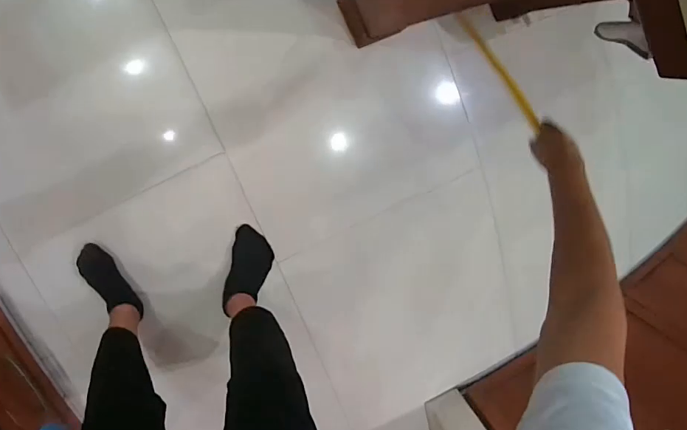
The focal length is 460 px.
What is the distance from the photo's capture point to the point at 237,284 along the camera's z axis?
3.556ft

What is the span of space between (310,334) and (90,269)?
0.60 metres

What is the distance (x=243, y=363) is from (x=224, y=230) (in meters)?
0.35

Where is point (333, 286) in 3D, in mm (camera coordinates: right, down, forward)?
(-24, 184, 1182)

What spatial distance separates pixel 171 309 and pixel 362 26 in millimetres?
806

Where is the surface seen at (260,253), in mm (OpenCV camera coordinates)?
(-198, 92, 1079)

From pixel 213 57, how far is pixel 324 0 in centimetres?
29.3

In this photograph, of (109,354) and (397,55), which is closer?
(109,354)

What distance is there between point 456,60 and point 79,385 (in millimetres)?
1339

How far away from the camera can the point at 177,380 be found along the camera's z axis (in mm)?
1136

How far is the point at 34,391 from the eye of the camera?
2.776ft

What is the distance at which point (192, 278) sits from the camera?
1047mm

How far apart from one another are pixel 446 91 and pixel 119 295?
96.2 cm

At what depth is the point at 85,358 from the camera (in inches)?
39.75

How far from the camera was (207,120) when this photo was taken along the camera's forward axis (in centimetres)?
98.1

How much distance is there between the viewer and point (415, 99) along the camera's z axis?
43.22 inches

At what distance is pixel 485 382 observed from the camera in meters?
1.40

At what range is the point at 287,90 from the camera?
1.02 meters

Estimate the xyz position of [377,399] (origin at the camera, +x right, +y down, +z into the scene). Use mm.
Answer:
(131, 577, 1364)

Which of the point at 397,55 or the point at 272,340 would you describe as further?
the point at 397,55
